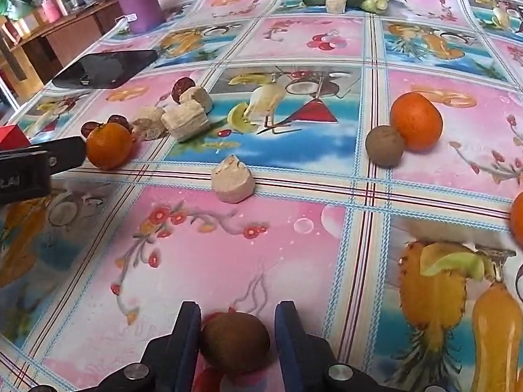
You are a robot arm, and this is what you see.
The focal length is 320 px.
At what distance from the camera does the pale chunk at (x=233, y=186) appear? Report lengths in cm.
16.4cm.

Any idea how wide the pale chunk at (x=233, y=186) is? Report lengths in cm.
It measures about 2.2cm.

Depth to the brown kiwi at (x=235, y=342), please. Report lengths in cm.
11.0cm.

